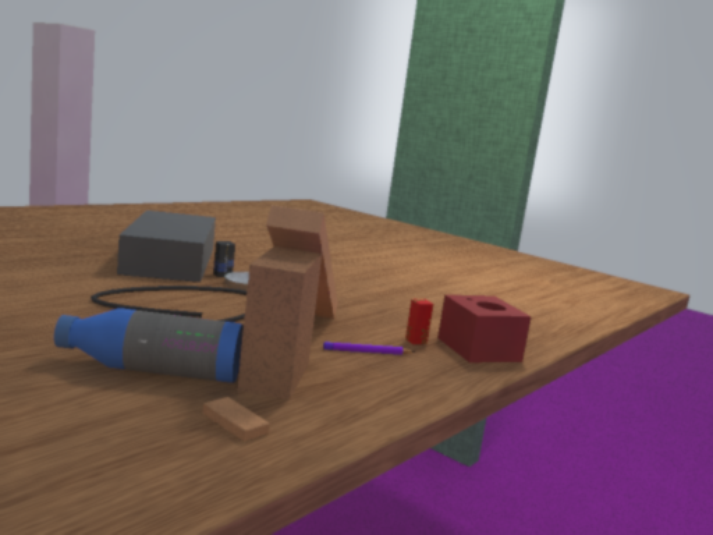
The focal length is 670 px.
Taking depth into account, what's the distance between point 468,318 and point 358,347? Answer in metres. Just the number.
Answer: 0.131
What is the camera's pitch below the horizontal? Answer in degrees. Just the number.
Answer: 13
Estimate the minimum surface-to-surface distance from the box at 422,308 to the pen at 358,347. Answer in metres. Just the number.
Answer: 0.034
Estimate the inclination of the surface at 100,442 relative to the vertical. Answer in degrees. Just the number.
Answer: 90
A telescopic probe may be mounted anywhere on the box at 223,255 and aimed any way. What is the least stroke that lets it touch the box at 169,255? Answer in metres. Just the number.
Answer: 0.013
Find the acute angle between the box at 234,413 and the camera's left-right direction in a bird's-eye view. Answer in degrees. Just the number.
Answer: 44
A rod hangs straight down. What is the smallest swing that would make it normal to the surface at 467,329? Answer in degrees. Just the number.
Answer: 89
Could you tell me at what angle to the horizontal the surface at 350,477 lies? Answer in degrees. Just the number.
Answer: 90
